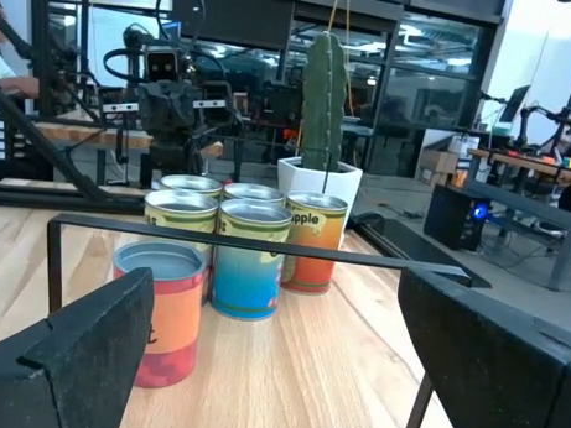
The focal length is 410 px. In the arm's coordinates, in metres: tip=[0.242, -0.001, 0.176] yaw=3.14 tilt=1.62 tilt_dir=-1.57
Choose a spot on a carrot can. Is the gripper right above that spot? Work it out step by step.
Carrot can: pixel (318, 210)
Going straight down, the gripper lands: below the image
Gap right in the image ≈ 0.073 m
Gap up in the image ≈ 0.308 m
Image right, in the arm's axes = (cos(yaw), sin(yaw)) = (cos(3.14), sin(3.14)) = (-1.000, 0.002)
Image up, in the arm's axes = (-sin(yaw), cos(yaw)) = (-0.002, -1.000)
Move = gap right × image right + gap up × image up = 0.073 × (-1.000, 0.002) + 0.308 × (-0.002, -1.000) = (-0.074, -0.308) m
Target = tip + move = (0.242, -0.001) + (-0.074, -0.308) = (0.168, -0.309) m
Distance to move = √((-0.074)² + (-0.308)²) = 0.317 m
Lined up (within 0.02 m)? 0.317 ≥ 0.02, so no
